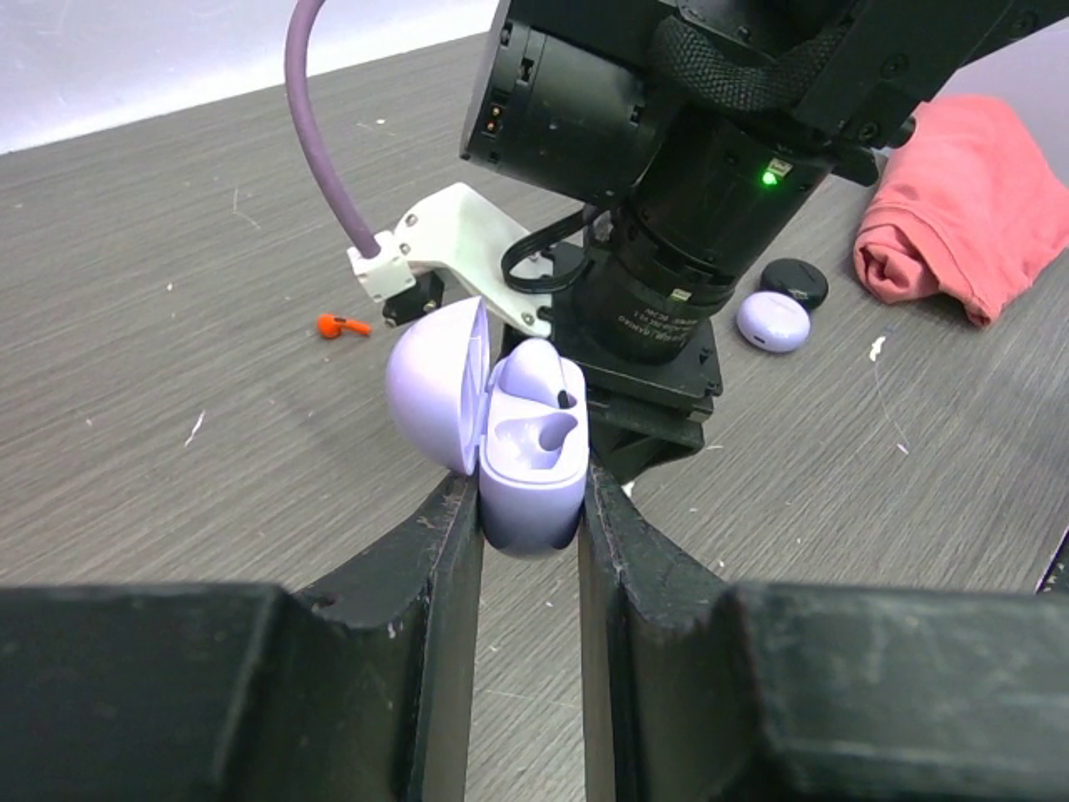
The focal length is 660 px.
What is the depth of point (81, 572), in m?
0.300
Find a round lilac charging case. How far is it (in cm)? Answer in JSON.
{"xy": [774, 321], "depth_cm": 44.2}
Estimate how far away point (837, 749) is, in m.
0.030
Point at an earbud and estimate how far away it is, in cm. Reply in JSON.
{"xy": [531, 375], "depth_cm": 13.5}
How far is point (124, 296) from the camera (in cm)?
41.5
